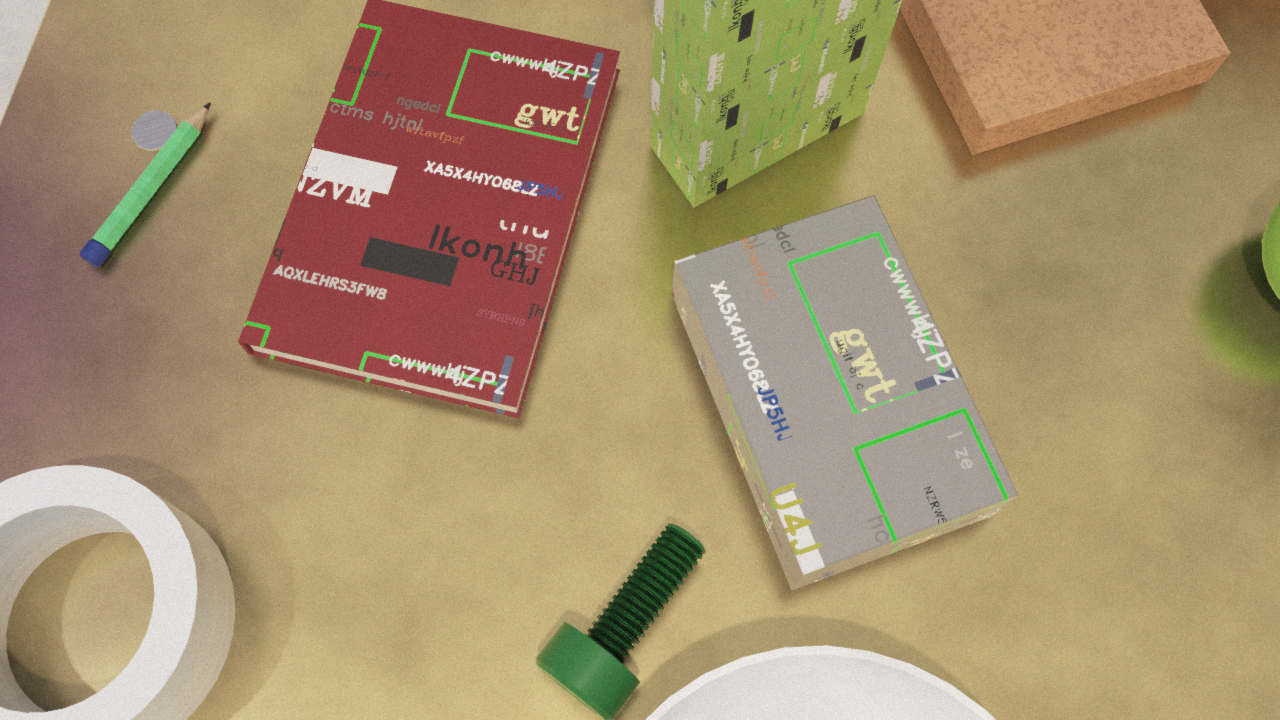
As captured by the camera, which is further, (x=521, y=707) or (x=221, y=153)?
(x=221, y=153)

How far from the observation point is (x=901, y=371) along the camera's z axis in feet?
1.652

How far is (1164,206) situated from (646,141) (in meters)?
0.241

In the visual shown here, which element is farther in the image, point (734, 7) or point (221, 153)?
point (221, 153)

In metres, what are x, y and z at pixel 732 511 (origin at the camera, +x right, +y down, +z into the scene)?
(0.039, 0.064, 0.522)

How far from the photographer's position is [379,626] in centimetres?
50.4

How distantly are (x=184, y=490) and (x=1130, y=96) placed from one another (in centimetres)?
45.9

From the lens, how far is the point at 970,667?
0.501 metres

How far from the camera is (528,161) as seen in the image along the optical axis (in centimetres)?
55.9

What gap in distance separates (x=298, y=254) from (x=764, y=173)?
213 mm

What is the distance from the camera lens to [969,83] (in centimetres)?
56.5

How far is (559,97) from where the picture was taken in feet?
1.873

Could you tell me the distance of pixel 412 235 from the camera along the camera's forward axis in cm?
54.6

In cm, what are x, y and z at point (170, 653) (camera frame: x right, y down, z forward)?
(-17.1, 10.7, 45.3)

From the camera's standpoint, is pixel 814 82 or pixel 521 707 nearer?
pixel 521 707

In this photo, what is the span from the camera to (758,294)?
51.5 centimetres

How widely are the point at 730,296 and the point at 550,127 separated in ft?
0.402
